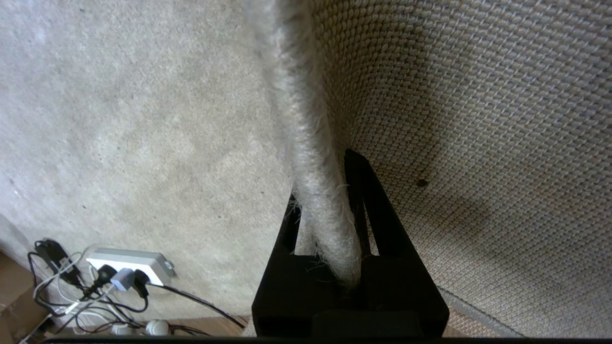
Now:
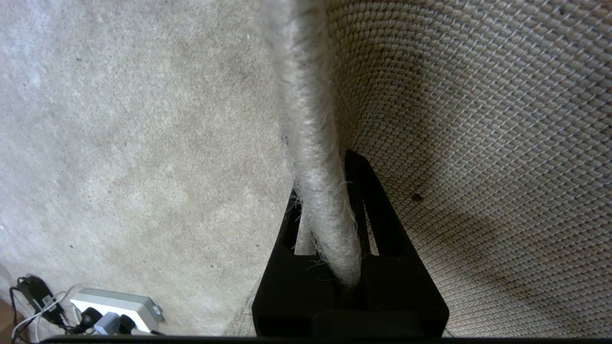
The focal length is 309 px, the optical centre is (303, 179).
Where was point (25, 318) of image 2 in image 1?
[43, 280]
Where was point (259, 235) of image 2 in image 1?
[264, 181]
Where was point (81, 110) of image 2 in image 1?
[88, 64]
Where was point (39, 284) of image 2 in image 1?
[55, 246]
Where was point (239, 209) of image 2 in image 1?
[244, 156]
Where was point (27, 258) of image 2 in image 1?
[42, 222]
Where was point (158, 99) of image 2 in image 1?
[162, 48]
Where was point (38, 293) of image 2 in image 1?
[54, 255]
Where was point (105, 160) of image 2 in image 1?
[113, 115]
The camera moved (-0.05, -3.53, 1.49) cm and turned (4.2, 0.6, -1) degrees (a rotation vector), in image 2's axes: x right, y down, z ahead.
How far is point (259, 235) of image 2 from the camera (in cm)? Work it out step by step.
In image 1: (264, 181)
Lens distortion: small
Without the rotation = (264, 181) rotated by (-4.2, -0.6, 1) degrees = (260, 203)
Parallax in y = 203 - 235 = -32 px
Pixels from centre = 203 - 179 = 24 px
Depth = (focal length * move down - pixels from centre * move ahead) / parallax = (309 * (-3.53) - 24 * 1.49) / (-32) = (-1090.77 - 35.76) / (-32) = -1126.53 / (-32) = 35.2 cm
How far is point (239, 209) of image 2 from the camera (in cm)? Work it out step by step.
In image 1: (244, 156)
Lens distortion: small
Without the rotation = (244, 156) rotated by (-4.2, -0.6, 1) degrees = (241, 178)
Parallax in y = 178 - 209 = -31 px
Pixels from centre = 178 - 179 = -1 px
Depth = (focal length * move down - pixels from centre * move ahead) / parallax = (309 * (-3.53) - (-1) * 1.49) / (-31) = (-1090.77 - (-1.49)) / (-31) = -1089.28 / (-31) = 35.1 cm
